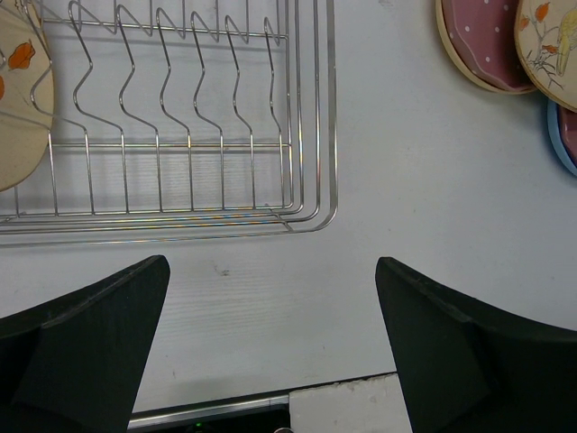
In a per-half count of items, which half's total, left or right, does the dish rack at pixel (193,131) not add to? Right.
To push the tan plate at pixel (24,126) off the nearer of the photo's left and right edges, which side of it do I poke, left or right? Right.
